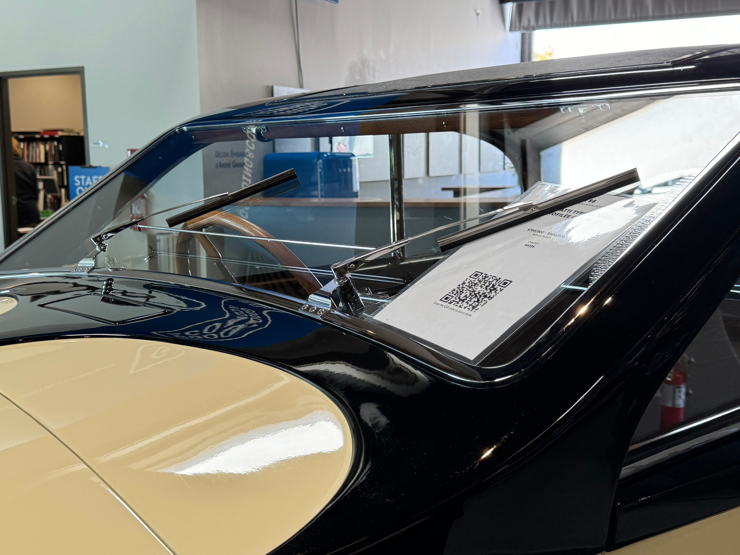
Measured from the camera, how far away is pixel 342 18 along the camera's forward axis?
728 cm

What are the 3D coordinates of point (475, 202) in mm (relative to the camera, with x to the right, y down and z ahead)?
(162, -116, 1279)

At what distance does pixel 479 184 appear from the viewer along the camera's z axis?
137 centimetres

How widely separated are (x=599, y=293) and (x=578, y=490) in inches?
6.7

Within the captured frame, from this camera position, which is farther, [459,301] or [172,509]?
[459,301]

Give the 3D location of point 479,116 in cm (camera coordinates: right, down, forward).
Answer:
(14, -20, 104)

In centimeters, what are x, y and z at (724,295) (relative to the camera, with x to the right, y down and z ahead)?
(29, 1, 70)

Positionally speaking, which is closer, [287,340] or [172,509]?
[172,509]

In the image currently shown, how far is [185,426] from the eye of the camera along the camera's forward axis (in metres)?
0.63

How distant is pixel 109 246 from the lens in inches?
52.6

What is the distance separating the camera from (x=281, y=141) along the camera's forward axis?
4.25 ft

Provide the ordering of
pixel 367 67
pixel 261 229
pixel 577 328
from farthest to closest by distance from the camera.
pixel 367 67 → pixel 261 229 → pixel 577 328

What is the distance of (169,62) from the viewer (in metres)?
5.52

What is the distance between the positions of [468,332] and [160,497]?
0.33m

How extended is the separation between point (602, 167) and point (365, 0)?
7.18 metres

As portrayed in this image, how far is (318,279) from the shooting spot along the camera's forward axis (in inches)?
44.7

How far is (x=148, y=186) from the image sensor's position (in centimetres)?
142

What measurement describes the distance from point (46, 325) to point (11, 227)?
6.17 meters

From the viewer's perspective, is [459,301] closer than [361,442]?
No

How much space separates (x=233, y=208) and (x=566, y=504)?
862 mm

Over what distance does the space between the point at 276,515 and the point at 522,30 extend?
12.6 meters

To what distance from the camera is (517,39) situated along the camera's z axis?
42.6 feet

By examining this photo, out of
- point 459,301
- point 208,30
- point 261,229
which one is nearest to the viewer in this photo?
point 459,301
